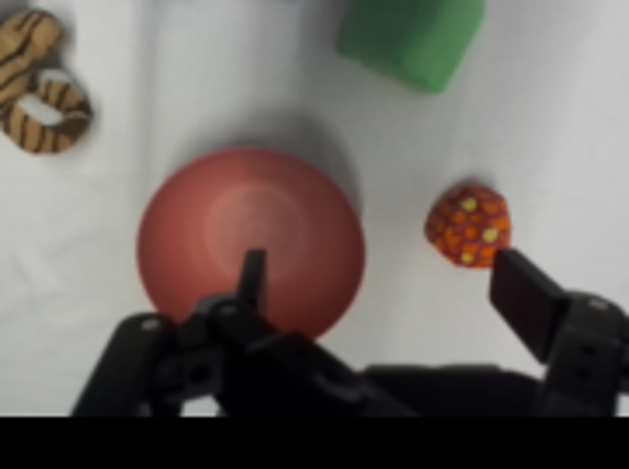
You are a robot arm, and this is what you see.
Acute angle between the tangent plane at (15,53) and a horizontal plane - 44 degrees
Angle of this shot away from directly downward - 20 degrees
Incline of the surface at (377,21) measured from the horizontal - 36 degrees
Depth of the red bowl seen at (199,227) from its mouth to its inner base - 54 millimeters
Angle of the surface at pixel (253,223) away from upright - 88 degrees
